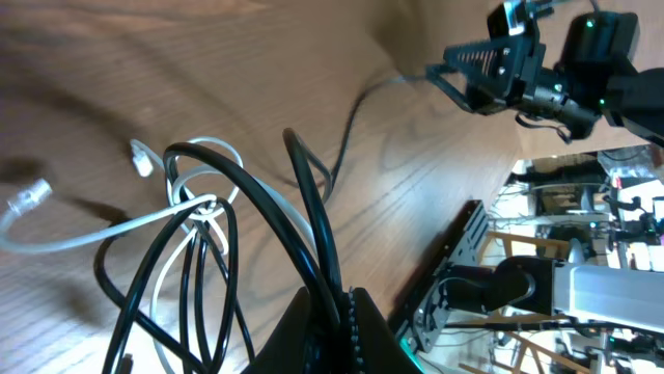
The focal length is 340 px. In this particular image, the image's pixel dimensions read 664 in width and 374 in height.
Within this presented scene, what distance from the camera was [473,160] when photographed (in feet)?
2.17

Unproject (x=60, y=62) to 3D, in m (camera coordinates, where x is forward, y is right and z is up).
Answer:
(0.209, -0.172, 0.078)

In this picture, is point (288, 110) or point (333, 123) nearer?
point (288, 110)

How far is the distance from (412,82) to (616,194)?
235.1 centimetres

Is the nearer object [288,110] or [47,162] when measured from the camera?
[47,162]

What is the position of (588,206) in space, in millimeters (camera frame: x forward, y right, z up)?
(2317, 1767, -130)

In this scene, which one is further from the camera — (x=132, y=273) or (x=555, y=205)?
(x=555, y=205)

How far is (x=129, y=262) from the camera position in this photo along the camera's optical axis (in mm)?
230

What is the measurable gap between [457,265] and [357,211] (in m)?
0.20

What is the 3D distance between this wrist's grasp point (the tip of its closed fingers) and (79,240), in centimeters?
19.3

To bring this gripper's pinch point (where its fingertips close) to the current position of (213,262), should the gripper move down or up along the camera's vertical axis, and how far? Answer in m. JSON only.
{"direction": "down", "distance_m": 0.027}

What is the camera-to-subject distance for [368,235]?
0.42 m

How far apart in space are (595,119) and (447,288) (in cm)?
27.4

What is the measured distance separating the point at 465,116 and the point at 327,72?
1.228 ft

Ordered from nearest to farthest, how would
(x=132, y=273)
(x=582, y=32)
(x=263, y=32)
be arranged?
(x=132, y=273) < (x=263, y=32) < (x=582, y=32)

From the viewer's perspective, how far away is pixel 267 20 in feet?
1.07

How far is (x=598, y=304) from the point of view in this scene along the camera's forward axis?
352mm

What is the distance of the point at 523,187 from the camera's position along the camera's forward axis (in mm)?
2672

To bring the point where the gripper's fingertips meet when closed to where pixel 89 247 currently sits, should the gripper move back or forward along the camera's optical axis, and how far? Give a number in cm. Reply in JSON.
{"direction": "forward", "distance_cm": 12.0}

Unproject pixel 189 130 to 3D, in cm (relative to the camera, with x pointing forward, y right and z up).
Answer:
(26.5, -11.5, 4.5)

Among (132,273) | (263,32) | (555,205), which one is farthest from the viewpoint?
(555,205)

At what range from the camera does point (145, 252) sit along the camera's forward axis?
0.24m

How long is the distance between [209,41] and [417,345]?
426 millimetres

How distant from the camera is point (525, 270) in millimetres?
402

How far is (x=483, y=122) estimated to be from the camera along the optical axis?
715mm

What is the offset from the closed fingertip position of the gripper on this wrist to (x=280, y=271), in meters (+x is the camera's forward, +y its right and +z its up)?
(0.226, -0.050, -0.046)

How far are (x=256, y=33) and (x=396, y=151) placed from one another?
243 mm
